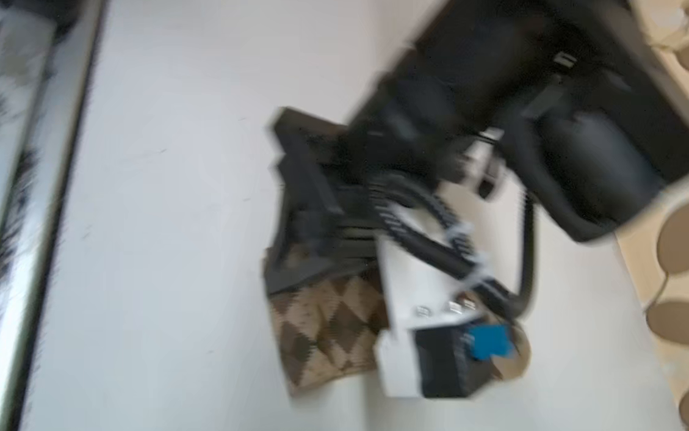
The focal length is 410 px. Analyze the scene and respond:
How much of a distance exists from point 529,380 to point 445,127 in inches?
11.76

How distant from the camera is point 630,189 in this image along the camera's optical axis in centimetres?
15.3

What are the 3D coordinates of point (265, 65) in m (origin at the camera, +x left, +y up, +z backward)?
(0.064, 0.118, -0.365)

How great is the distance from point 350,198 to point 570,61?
0.352 feet

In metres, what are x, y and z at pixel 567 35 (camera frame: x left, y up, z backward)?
(-0.089, 0.066, -0.157)

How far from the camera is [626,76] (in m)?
0.143

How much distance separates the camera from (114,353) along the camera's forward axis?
0.732 ft

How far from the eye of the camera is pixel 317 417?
0.258 m

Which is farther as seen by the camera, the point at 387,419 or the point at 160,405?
the point at 387,419

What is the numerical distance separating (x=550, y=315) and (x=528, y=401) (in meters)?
0.112

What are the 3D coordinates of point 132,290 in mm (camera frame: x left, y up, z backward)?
(115, -40, -240)

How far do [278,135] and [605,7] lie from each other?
0.142 metres

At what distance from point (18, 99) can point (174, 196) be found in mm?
90

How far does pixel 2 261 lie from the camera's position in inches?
8.54

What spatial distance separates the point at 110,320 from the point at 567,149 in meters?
0.236

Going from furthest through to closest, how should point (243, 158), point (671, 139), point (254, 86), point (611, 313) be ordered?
point (611, 313), point (254, 86), point (243, 158), point (671, 139)

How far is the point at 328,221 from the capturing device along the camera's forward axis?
0.182 m

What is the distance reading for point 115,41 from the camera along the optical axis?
0.992 ft

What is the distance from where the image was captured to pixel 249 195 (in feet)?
0.997

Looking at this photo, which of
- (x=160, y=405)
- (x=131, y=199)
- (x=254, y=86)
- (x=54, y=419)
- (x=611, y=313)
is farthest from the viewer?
(x=611, y=313)

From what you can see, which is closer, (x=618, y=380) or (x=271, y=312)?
(x=271, y=312)

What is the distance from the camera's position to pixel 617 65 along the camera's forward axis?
0.467 ft

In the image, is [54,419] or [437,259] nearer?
[437,259]
